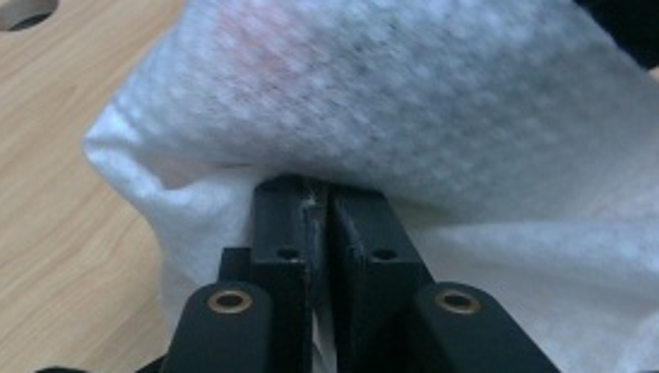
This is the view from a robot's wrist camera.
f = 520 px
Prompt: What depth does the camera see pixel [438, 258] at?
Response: 108 millimeters.

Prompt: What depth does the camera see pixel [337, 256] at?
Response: 89 millimeters.

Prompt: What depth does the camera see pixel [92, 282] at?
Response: 205 millimeters.

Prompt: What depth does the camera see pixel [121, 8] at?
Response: 339 millimeters.

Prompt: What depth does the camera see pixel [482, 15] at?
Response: 102 millimeters.

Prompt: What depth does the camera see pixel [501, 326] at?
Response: 69 millimeters.

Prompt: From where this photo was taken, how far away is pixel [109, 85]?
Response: 287 millimeters.

